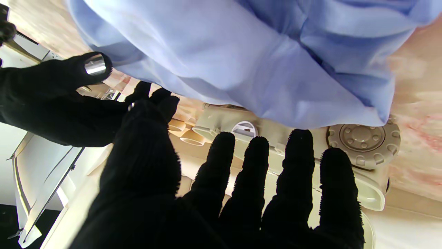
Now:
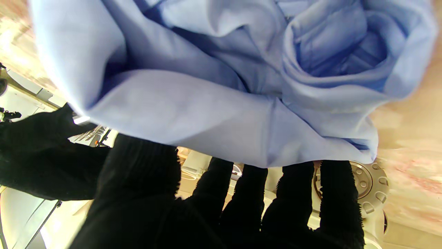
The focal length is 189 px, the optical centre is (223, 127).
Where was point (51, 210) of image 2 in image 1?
[66, 172]
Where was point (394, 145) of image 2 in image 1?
[411, 99]
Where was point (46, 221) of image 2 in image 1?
[61, 182]
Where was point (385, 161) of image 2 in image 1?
[399, 118]
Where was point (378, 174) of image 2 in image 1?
[392, 128]
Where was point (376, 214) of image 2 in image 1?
[385, 164]
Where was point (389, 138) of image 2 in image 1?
[407, 91]
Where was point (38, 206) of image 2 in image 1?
[53, 168]
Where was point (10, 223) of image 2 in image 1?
[29, 183]
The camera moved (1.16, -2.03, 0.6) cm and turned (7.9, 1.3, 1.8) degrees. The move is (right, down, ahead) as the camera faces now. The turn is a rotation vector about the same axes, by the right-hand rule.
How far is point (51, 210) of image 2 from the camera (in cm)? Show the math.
Same point in image 1: (66, 172)
Lens distortion: small
With the camera's turn undone = (66, 172) rotated by (-7.9, -1.3, -1.8) degrees = (53, 207)
Shift in y = 207 - 210 = -3 px, too small to triangulate
Estimated depth: about 148.1 cm
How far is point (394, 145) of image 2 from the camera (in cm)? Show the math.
Same point in image 1: (411, 99)
Lens distortion: small
With the camera's turn undone = (411, 99) rotated by (-7.9, -1.3, -1.8) degrees = (400, 120)
Shift in y = 120 - 145 = -25 px
Pixels from centre = 120 - 127 = -7 px
Depth = (focal length * move down - pixels from centre * move ahead) / shift = (189 * (-2.03) - (-7) * 0.6) / (-25) = (-383.67 - (-4.2)) / (-25) = -379.47 / (-25) = 15.2 cm
